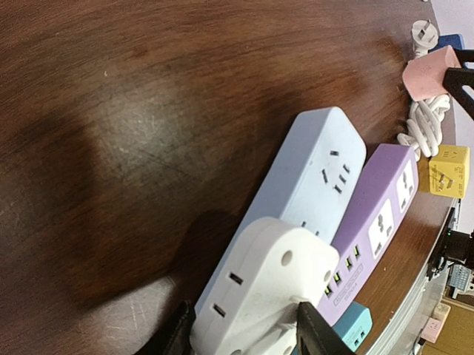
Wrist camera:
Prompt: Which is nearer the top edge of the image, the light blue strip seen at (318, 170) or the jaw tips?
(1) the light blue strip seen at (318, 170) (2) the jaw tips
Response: (1)

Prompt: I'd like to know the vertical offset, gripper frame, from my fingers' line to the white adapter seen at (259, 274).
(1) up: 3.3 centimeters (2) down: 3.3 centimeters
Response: (1)

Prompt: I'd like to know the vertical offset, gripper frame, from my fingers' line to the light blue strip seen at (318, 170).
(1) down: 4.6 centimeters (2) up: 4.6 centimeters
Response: (2)

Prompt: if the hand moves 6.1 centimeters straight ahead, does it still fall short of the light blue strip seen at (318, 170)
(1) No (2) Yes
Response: (1)

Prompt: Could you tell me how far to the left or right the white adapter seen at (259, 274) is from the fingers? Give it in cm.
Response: right: 0.4 centimeters

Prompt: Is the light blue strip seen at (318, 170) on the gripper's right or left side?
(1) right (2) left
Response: (1)

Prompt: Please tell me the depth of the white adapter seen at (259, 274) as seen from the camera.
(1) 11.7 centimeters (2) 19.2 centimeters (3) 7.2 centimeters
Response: (3)

